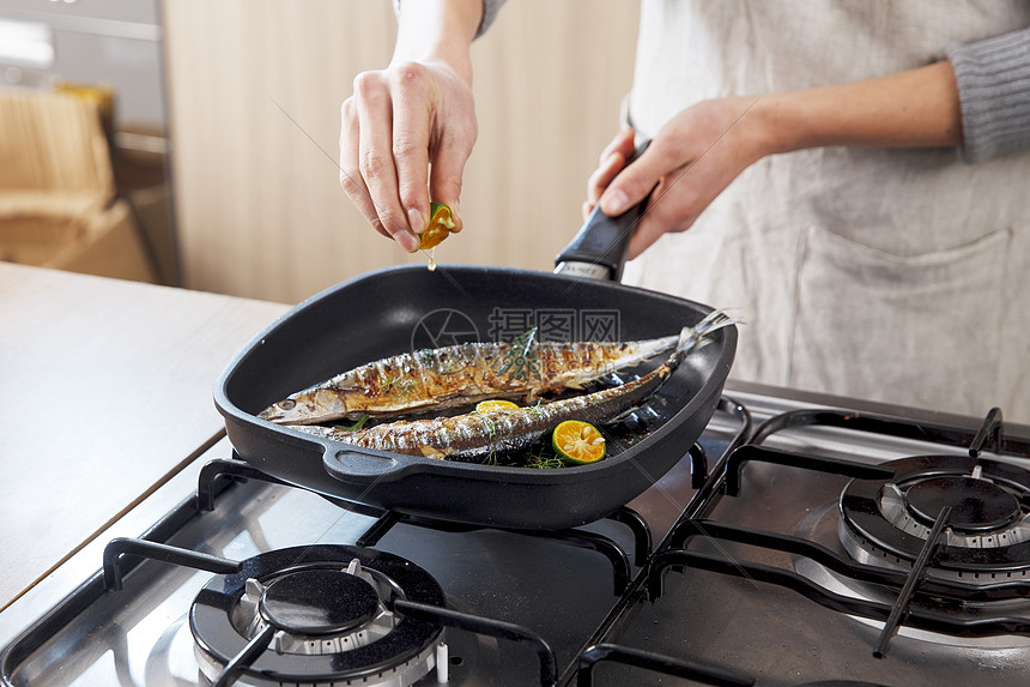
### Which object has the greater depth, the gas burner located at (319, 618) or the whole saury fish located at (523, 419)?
The whole saury fish.

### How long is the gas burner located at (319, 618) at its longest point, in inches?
Approx. 4.9 in.

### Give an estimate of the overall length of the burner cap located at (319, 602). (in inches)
Approx. 2.3 in.

